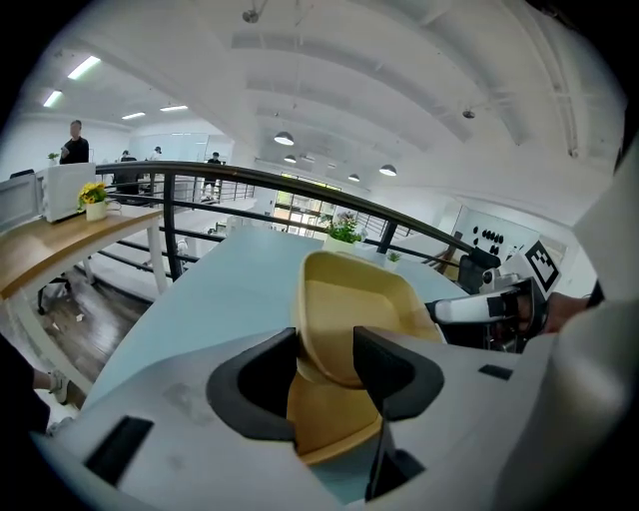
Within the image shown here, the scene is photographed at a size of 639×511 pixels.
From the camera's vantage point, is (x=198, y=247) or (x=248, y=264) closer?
(x=248, y=264)

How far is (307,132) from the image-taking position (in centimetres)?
445.4

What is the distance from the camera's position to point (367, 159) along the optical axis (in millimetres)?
5321

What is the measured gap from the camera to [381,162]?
5.190 metres

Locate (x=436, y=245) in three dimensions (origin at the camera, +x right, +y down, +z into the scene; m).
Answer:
(2.706, -0.205, 3.087)

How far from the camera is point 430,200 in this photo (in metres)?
3.795

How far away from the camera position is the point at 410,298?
0.568 feet

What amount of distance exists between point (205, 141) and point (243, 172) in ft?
16.422

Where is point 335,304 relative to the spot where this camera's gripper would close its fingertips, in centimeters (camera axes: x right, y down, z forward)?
(0.6, 0.1, 4.6)

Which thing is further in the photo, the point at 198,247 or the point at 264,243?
the point at 198,247

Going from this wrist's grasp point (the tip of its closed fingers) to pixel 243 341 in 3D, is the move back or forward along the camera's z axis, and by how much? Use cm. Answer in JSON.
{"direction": "back", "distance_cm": 3.2}

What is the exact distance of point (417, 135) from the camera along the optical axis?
313.1 cm

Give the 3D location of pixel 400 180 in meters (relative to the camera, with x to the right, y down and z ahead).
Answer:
(2.848, -2.681, 4.832)

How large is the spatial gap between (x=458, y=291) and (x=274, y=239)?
955mm

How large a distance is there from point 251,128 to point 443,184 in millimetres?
6039

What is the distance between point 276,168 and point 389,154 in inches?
179.70

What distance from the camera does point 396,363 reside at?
64 mm

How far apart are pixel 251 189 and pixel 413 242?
6281 millimetres

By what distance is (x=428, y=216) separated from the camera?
3.879 metres

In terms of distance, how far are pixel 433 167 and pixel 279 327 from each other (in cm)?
542.5

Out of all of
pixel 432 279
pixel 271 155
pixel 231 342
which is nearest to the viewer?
pixel 231 342

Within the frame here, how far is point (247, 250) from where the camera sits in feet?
1.471

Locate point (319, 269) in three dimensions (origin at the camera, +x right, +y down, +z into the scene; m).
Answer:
(-0.004, 0.017, 0.160)

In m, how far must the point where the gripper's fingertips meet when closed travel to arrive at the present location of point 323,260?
0.067

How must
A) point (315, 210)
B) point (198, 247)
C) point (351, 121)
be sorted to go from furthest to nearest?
point (315, 210), point (351, 121), point (198, 247)

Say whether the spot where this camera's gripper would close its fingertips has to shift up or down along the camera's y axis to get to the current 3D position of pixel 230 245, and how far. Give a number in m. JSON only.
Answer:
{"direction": "up", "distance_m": 0.081}
